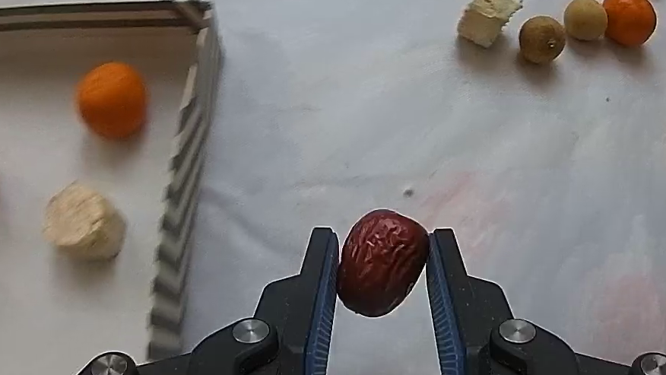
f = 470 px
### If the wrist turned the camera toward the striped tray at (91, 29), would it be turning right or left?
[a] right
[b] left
[b] left

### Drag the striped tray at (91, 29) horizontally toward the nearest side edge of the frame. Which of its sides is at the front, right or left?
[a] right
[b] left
[b] left

